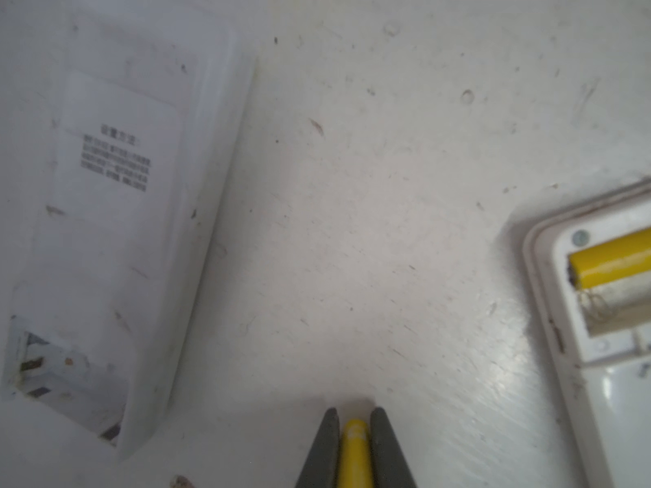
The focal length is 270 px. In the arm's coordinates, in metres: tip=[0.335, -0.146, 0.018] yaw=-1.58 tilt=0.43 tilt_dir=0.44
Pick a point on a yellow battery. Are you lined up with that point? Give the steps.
Yellow battery: pixel (643, 246)
Going straight down, the gripper lands at: (344, 422)
Gap right in the picture ≈ 0.075 m
Gap up in the picture ≈ 0.057 m
Picture right, in the arm's axes = (cos(yaw), sin(yaw)) = (cos(-1.58), sin(-1.58)) = (-0.009, -1.000)
Picture up, in the arm's axes = (-sin(yaw), cos(yaw)) = (1.000, -0.009)
Move = gap right × picture right + gap up × picture up = 0.075 × (-0.009, -1.000) + 0.057 × (1.000, -0.009) = (0.056, -0.076) m
New position = tip + move = (0.335, -0.146) + (0.056, -0.076) = (0.391, -0.222) m
Length of the move = √(0.056² + (-0.076)²) = 0.094 m
Lined up (within 0.02 m)? 0.094 ≥ 0.02, so no
